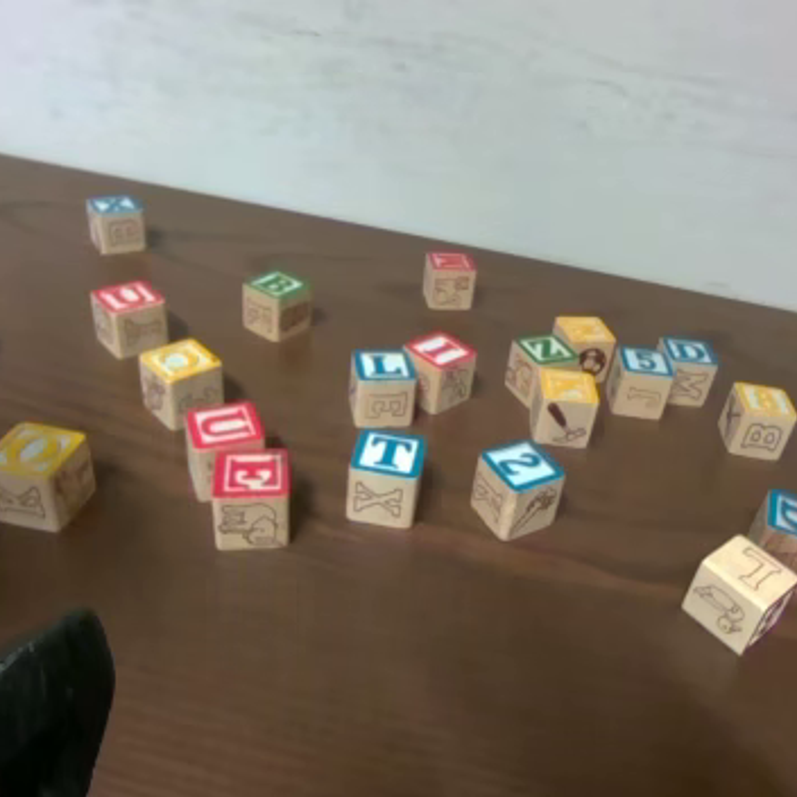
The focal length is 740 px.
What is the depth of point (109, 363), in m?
0.40
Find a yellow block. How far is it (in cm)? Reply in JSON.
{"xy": [32, 451], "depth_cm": 29.1}
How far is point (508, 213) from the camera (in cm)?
58.9
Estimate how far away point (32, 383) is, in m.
0.38
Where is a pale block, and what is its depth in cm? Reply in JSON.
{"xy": [383, 472], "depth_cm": 31.0}
